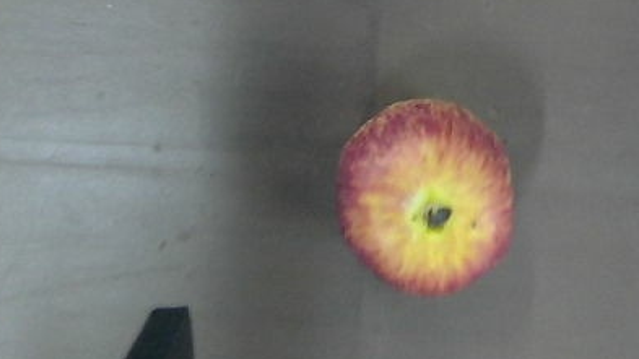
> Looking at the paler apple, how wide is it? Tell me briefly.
That'd be about 6.2cm.
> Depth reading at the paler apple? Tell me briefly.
Depth: 25.8cm.
